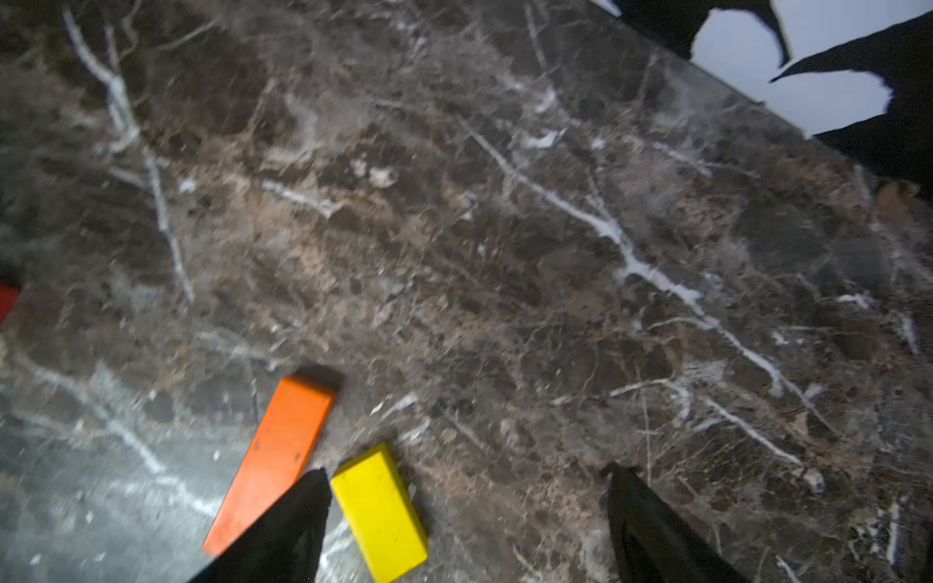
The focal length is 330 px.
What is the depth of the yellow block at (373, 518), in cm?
16.8
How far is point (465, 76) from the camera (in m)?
0.21
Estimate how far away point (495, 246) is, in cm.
20.8
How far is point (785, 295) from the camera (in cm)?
23.1
